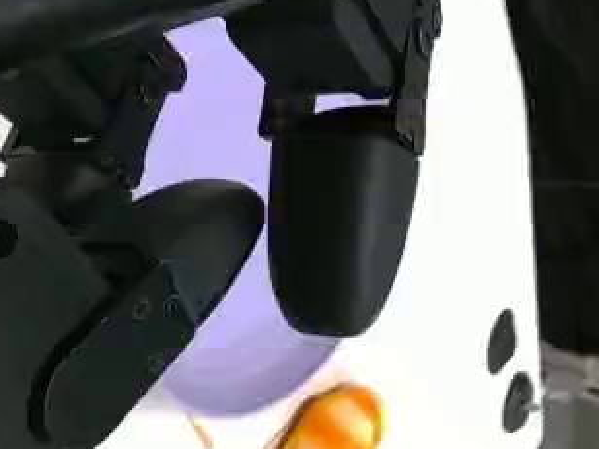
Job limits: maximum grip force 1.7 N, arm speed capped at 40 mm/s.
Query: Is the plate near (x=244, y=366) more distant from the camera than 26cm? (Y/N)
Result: Y
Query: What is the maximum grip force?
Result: 1.7 N
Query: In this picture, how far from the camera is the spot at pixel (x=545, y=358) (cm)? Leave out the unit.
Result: 103.1
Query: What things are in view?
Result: A black gripper, a purple plate, a shiny orange object and a white surface with two dark ovals are in view.
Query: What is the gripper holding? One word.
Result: Nothing
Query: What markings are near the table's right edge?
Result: There are two dark oval spots on the white surface near its right edge.
